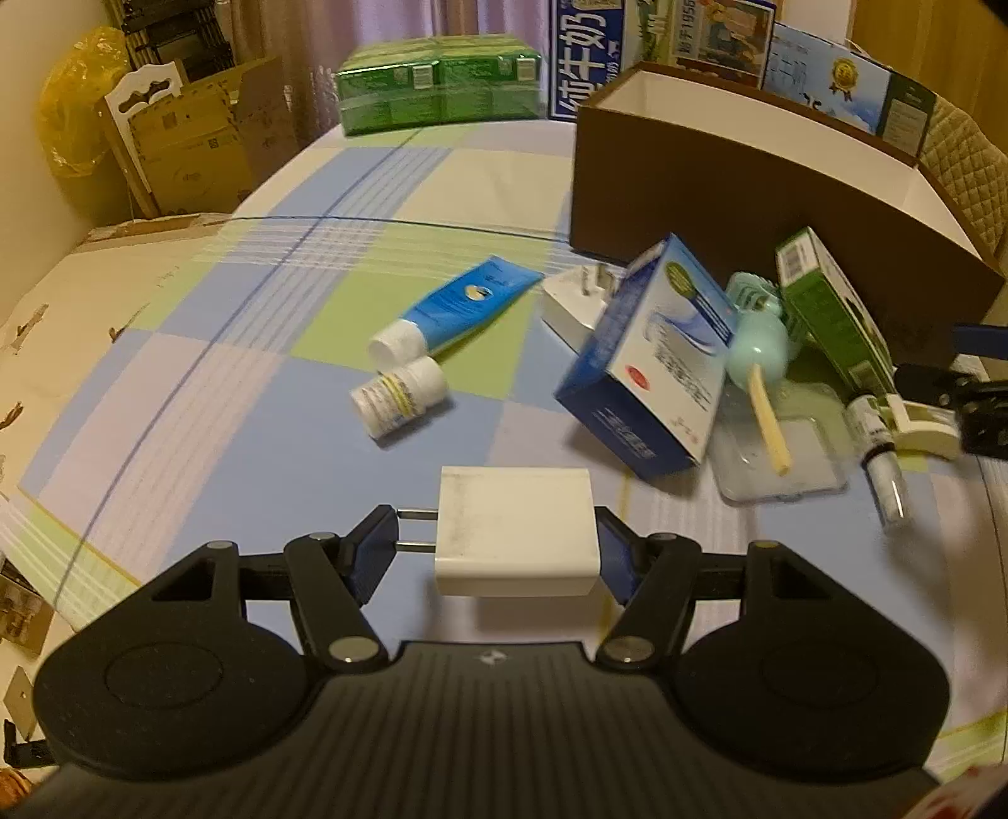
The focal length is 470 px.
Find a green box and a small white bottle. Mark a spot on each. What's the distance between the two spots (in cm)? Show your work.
Green box: pixel (817, 291), depth ≈ 20.8 cm
Small white bottle: pixel (407, 390), depth ≈ 23.5 cm
Gap in the image plane ≈ 22.7 cm
Depth gap = 23.5 − 20.8 = 2.7 cm
Total distance = √(gap in the image plane² + depth gap²) = √(22.7² + 2.7²) = 22.9 cm
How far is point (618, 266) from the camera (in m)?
0.342
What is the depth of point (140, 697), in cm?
3.9
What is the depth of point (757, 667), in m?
0.050
